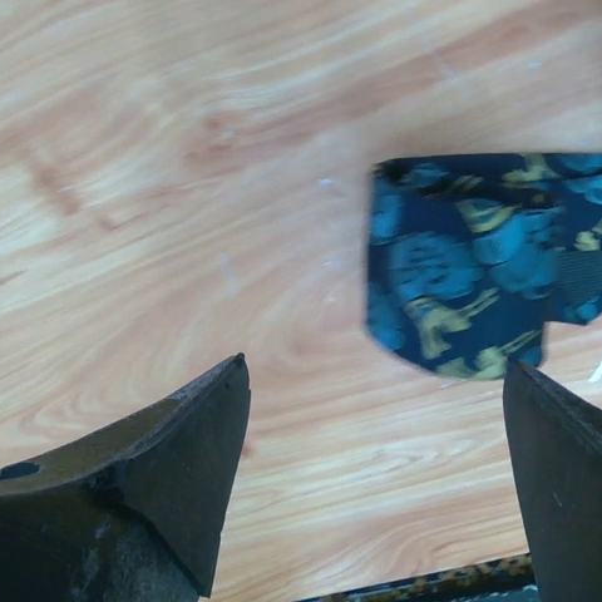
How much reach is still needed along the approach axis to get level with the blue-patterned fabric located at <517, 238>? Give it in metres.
Estimated 0.051 metres.
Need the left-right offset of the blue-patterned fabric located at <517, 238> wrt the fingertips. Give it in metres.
Maybe 0.047 metres to the right.
